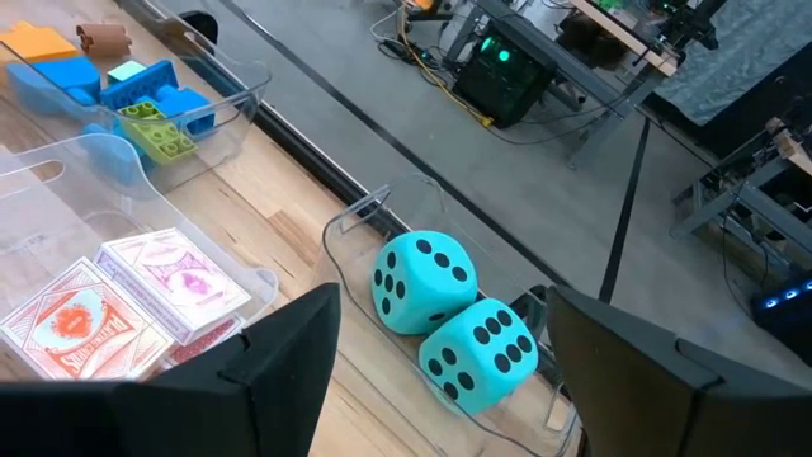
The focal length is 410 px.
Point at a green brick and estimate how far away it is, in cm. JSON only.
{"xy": [165, 144], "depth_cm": 37.8}
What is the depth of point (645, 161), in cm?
379.5
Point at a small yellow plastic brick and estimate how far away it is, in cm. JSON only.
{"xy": [38, 43], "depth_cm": 40.5}
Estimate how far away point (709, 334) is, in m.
2.412
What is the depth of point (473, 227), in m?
2.049
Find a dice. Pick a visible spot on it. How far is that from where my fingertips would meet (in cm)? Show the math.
Where the fingertips would meet: at (445, 300), depth: about 10.9 cm
Dice: at (424, 274), depth: about 38.0 cm
Forward = object depth - fingertip depth = 38.0 - 10.9 = 27.1 cm
Right of the fingertips: about 0.7 cm
Down from the fingertips: about 2.3 cm
Straight-line distance = sqrt(forward^2 + right^2 + down^2) = sqrt(27.1^2 + 0.7^2 + 2.3^2) = 27.2 cm
